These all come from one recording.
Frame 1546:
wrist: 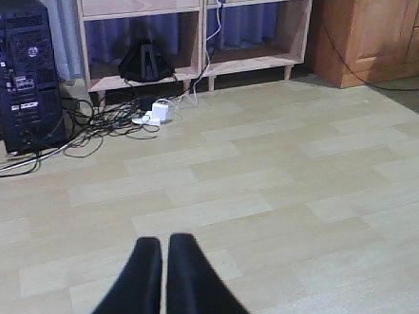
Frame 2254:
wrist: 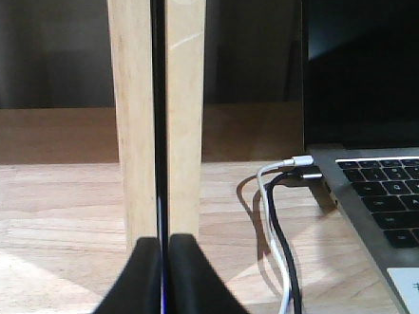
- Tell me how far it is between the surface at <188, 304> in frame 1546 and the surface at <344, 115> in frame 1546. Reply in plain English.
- A straight line from the surface at <188, 304> in frame 1546 to the surface at <344, 115> in frame 1546 would be 2.3 metres long.
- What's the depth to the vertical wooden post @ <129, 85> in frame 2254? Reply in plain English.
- From where the picture was taken, the vertical wooden post @ <129, 85> in frame 2254 is about 0.2 metres away.
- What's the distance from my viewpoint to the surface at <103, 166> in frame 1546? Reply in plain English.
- The camera depth at the surface at <103, 166> in frame 1546 is 1.8 metres.
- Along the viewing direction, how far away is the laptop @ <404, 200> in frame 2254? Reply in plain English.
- The depth of the laptop @ <404, 200> in frame 2254 is 0.4 metres.
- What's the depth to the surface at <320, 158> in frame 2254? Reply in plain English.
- Seen from the camera, the surface at <320, 158> in frame 2254 lies at a depth of 0.4 metres.
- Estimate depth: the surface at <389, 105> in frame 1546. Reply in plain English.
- The camera is separated from the surface at <389, 105> in frame 1546 by 2.4 metres.
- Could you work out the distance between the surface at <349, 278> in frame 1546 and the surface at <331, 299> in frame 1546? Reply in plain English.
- The distance from the surface at <349, 278> in frame 1546 to the surface at <331, 299> in frame 1546 is 0.1 metres.
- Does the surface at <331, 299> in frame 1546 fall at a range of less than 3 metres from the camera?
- yes
